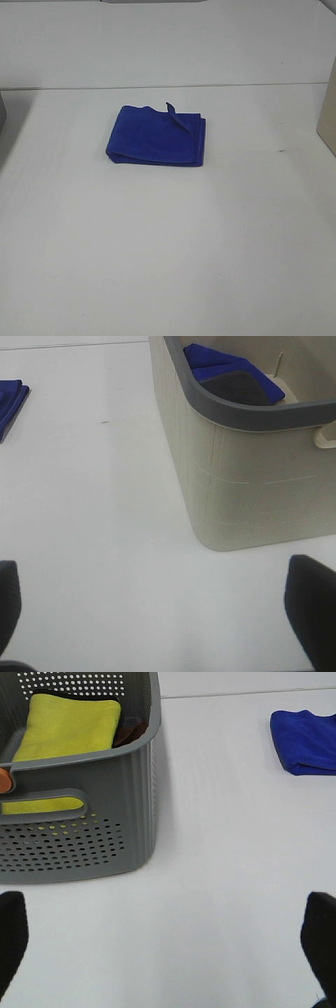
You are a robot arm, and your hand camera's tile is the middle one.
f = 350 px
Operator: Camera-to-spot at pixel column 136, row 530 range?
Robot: 42.1 centimetres
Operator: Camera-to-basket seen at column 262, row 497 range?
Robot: 31.8 centimetres
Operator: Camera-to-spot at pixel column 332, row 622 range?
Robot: 9.8 centimetres
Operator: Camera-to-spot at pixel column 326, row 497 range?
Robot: 33.9 centimetres
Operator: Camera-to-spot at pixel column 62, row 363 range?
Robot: 63.8 centimetres
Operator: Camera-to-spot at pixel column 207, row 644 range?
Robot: 34.5 centimetres
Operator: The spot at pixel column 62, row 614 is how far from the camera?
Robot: 36.0 centimetres
